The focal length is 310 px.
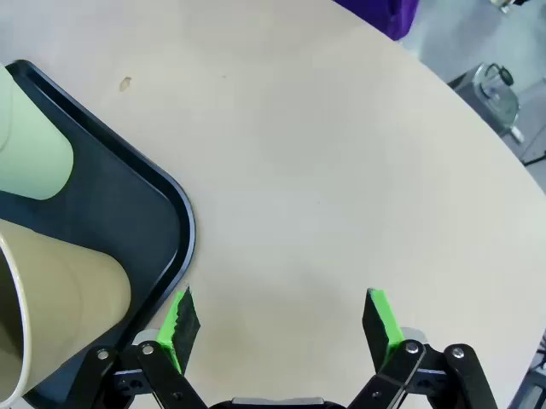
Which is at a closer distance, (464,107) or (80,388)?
(80,388)

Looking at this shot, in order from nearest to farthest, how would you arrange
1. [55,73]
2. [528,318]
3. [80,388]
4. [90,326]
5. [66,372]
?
[80,388]
[90,326]
[66,372]
[55,73]
[528,318]

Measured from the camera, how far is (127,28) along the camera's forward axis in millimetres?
265

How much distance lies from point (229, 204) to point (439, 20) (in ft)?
6.58

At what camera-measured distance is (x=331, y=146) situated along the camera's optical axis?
273 mm

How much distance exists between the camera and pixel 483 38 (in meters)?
1.52

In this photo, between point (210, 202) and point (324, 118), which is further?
point (324, 118)

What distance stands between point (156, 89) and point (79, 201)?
0.405ft

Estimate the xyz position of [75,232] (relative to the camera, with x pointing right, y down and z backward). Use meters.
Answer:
(-0.173, 0.017, -0.226)

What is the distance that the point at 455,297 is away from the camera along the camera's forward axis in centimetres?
26.8

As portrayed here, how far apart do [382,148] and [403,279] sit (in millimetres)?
125

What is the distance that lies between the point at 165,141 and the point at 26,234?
0.16 meters

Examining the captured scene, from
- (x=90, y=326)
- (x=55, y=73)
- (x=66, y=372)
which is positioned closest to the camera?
(x=90, y=326)

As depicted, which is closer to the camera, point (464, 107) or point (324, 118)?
point (324, 118)

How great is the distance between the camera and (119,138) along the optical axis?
0.24 metres

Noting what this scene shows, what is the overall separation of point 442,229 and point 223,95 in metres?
0.25

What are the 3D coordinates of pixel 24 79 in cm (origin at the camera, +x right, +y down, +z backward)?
(-28.0, -14.7, -23.6)

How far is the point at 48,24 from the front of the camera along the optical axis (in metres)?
0.25

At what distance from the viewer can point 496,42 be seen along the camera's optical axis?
1.55 metres

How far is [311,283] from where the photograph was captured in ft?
0.83

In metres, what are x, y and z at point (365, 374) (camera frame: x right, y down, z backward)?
(0.079, 0.146, -0.246)

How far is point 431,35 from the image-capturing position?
144.1 centimetres

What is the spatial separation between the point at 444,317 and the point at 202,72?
13.15 inches
